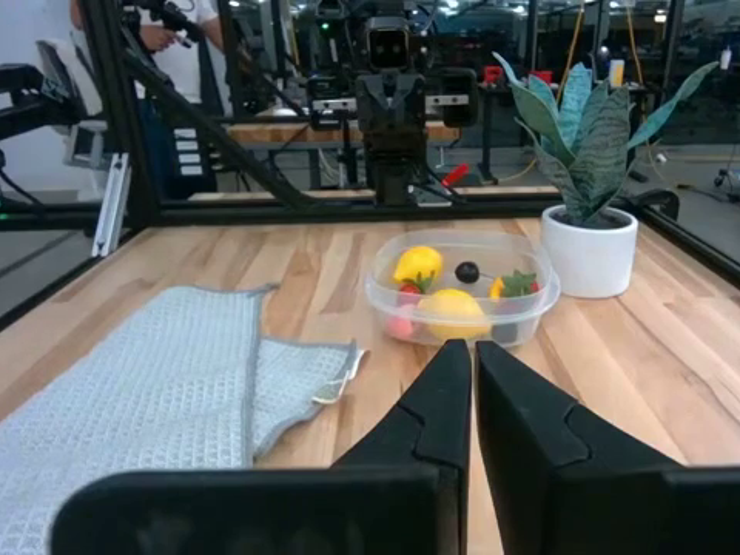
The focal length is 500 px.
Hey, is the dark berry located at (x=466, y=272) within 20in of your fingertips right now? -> Yes.
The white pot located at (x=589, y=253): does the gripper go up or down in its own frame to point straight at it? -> In the gripper frame, pointing straight at the white pot located at (x=589, y=253) requires the gripper to move down.
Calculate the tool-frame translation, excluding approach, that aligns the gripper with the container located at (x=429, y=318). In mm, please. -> Aligning the claw with the container located at (x=429, y=318) in gripper coordinates takes 16mm left and 114mm down.
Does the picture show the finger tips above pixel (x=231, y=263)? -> No.
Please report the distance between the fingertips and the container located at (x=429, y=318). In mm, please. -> The fingertips are 285mm from the container located at (x=429, y=318).
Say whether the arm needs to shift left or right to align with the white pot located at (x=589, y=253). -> Pretty sure it's right.
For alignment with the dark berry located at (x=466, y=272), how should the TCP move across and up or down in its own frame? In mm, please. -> The sideways and vertical offset from the gripper's axis to the dark berry located at (x=466, y=272) is 20mm right and 122mm down.
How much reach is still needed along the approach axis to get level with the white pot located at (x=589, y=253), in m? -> 0.370m or so.
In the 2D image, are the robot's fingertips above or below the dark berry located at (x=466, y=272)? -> In the 2D image, the robot's fingertips are below the dark berry located at (x=466, y=272).
